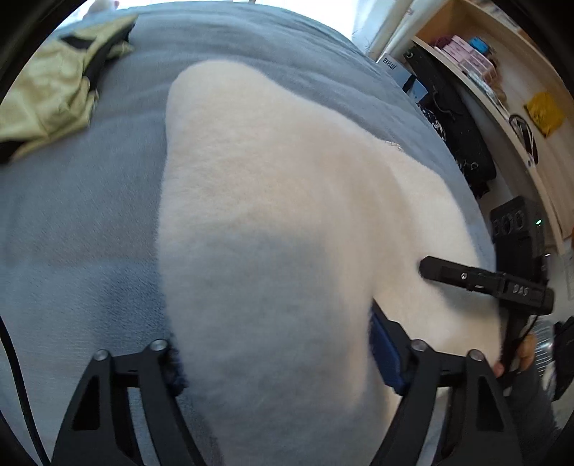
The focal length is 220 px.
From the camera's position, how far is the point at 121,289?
113 millimetres

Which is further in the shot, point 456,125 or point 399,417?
point 456,125

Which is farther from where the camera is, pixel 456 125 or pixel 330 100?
pixel 456 125

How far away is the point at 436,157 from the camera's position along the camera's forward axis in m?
0.421

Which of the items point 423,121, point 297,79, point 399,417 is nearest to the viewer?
point 399,417

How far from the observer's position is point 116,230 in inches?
5.05

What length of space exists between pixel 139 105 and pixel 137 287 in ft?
0.671

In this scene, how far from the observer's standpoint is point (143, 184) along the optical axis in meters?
0.148

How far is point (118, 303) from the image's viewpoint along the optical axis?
10.9 centimetres

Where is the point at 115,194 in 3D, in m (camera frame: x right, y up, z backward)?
(-0.137, 0.040, -0.136)

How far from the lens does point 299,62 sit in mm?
337

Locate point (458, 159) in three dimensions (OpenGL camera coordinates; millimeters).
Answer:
(746, 361, -684)

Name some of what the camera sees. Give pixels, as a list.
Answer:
- wooden shelf (502, 72)
- blue-grey bedspread (89, 214)
- yellow-green garment (54, 89)
- big fluffy cream garment (272, 222)

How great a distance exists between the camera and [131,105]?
16.7cm

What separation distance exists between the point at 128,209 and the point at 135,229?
20mm

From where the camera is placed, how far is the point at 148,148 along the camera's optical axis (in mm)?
160

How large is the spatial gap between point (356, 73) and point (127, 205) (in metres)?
0.598

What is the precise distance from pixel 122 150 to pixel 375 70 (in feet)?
2.499
